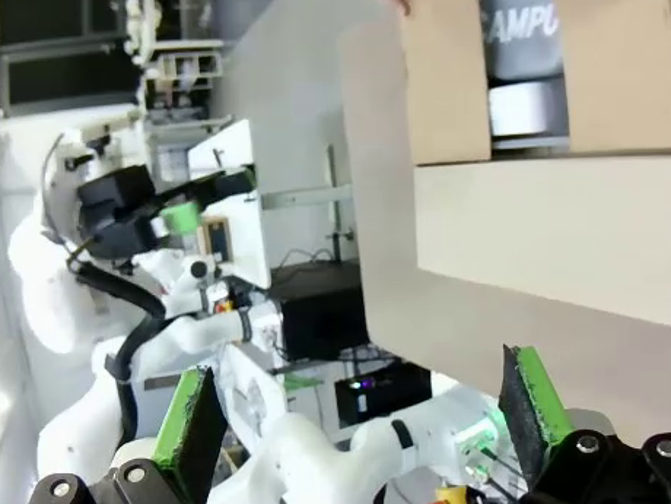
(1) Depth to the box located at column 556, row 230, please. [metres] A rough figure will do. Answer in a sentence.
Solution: The camera's distance to the box located at column 556, row 230 comes out to 0.4 m.
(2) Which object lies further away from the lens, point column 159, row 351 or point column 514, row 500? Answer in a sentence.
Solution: Of the pair point column 159, row 351 and point column 514, row 500, the one farther out is point column 159, row 351.
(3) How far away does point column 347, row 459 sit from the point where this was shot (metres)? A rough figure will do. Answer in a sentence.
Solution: The camera sees point column 347, row 459 at a depth of 0.8 m.
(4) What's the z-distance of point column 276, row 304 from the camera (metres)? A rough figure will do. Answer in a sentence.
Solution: From the viewpoint of this photo, point column 276, row 304 is 1.9 m away.
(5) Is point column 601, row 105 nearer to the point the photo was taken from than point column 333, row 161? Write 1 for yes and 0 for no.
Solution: 1
